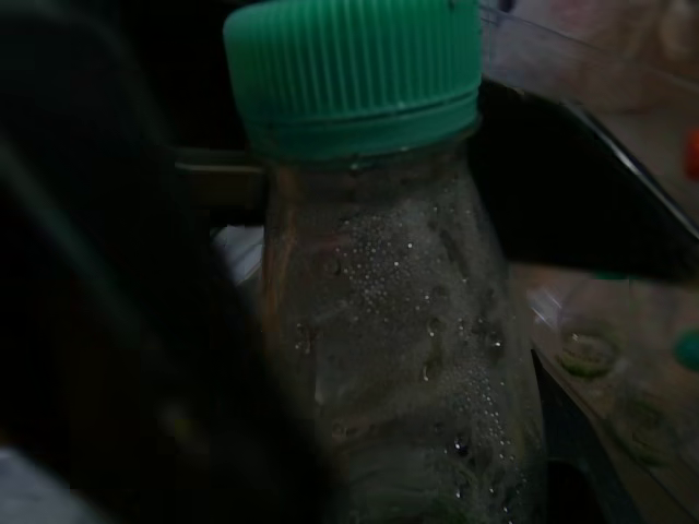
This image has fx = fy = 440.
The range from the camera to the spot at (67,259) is 3.6 inches.
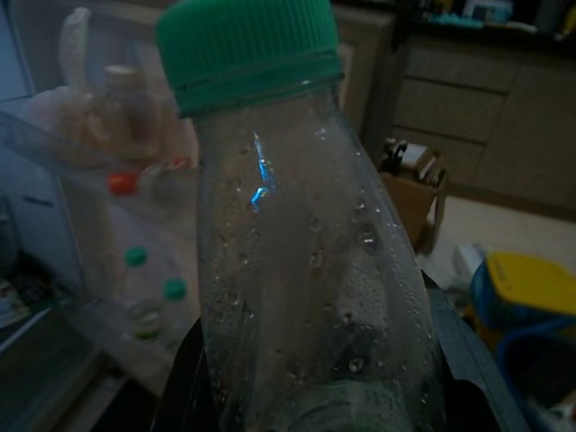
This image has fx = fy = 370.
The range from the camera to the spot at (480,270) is 42.2 inches.
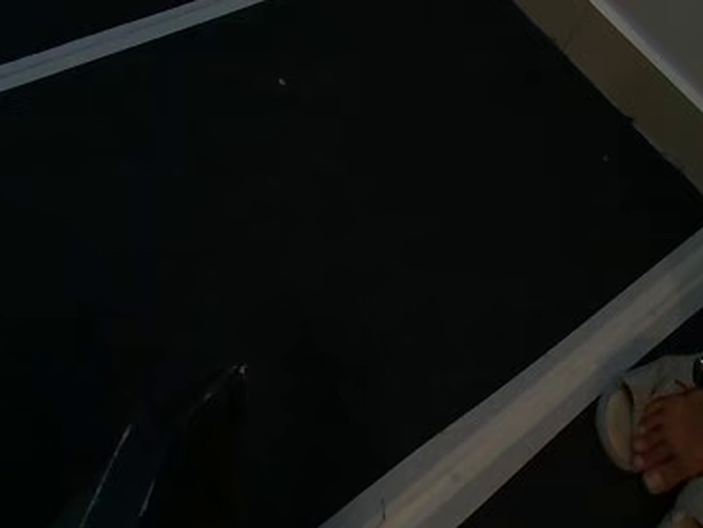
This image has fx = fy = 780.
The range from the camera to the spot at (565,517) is 32.5 inches.
